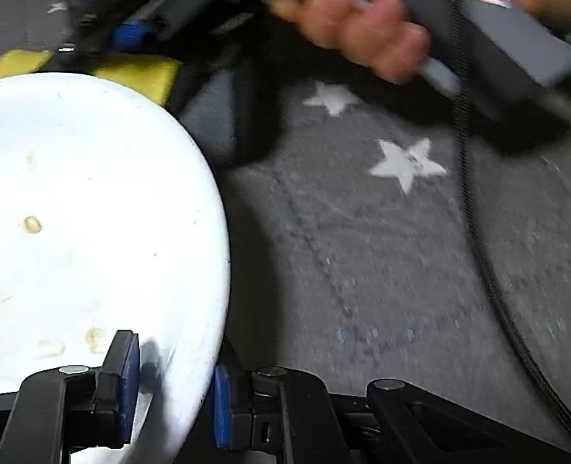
Query: From pixel (338, 355), how far is pixel (257, 97), in millimeters? Answer in JSON.
Result: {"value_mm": 123}
Query: Okay, how far behind pixel (338, 355) does pixel (28, 22) sit, in millimeters? Answer in JSON.
Result: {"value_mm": 150}
Query: Camera-wise, pixel (52, 5) or pixel (363, 109), which is closer? Answer in JSON.
Result: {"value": "pixel (363, 109)"}
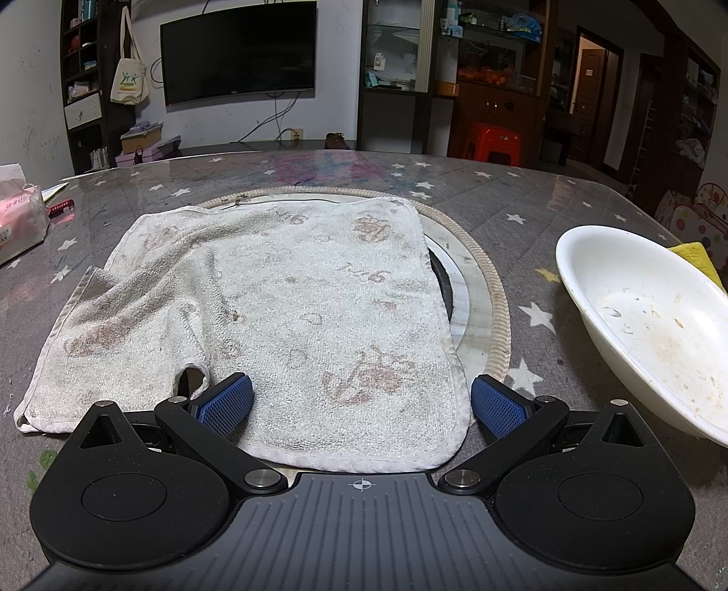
Query: From pixel (393, 113), how far is pixel (210, 132), in millimeters? Answer in JSON.
Result: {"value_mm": 1342}
Query: Okay, how far behind pixel (393, 160) does pixel (639, 183) sit, in millimeters? Answer in JSON.
Result: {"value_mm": 2120}
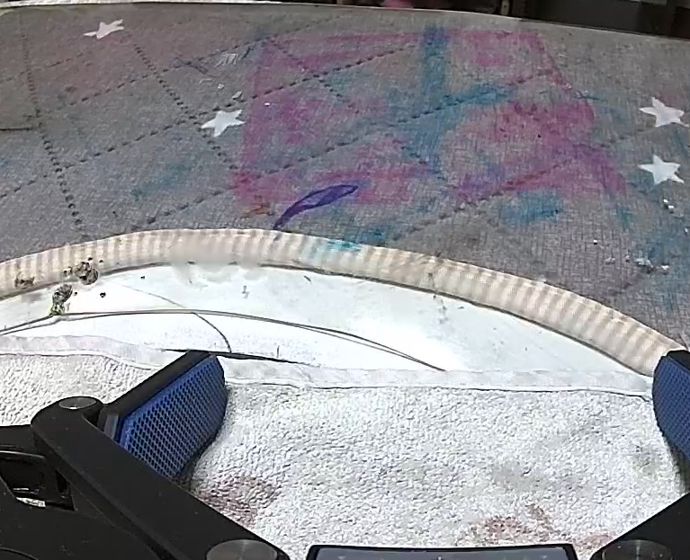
Query: From pixel (389, 24), how far is pixel (432, 387), in millimeters? Answer in JSON.
Result: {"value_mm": 216}
Query: Okay, how far behind pixel (310, 405) does pixel (343, 257) sit, in millimeters? Answer in JSON.
Result: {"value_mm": 41}
